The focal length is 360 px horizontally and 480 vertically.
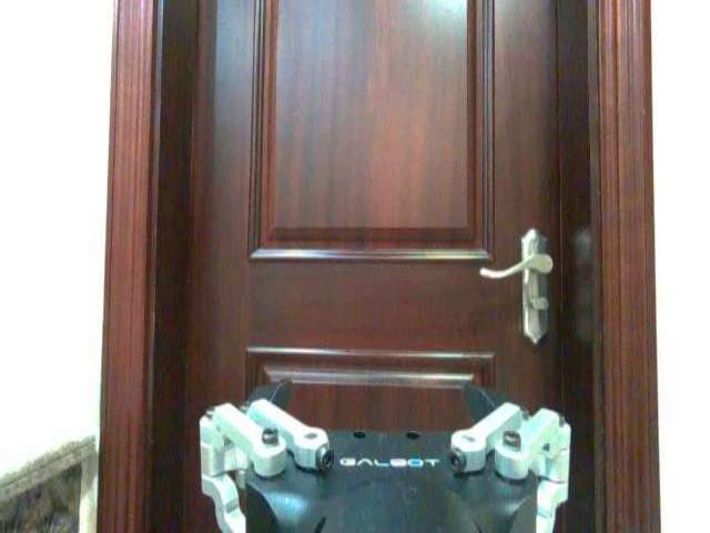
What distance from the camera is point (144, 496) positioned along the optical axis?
549 mm

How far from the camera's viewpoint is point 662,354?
513 millimetres

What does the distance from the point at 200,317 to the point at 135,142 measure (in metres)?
0.24

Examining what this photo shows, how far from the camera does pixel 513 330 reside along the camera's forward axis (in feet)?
2.04

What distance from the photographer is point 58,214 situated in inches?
25.12

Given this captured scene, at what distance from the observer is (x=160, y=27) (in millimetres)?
581

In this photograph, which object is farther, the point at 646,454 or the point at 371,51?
the point at 371,51

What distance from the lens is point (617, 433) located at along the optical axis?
501mm

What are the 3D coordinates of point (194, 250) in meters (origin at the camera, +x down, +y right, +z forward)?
(-0.028, -0.305, 0.661)

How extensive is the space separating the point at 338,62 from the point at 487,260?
38.1cm

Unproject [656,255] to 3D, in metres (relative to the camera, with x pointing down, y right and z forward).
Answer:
(-0.016, 0.414, 0.497)

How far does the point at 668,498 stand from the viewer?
0.51m

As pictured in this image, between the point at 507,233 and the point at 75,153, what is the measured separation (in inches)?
30.77

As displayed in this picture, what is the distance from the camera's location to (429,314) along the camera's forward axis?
633mm

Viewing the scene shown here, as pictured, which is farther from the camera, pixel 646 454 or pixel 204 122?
pixel 204 122

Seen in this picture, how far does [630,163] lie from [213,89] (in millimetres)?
695

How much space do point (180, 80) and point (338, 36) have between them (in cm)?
28.9

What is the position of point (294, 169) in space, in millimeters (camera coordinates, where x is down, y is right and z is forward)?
(-140, -120, 659)

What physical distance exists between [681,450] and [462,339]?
320 mm

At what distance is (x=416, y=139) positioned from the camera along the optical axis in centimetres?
64.7
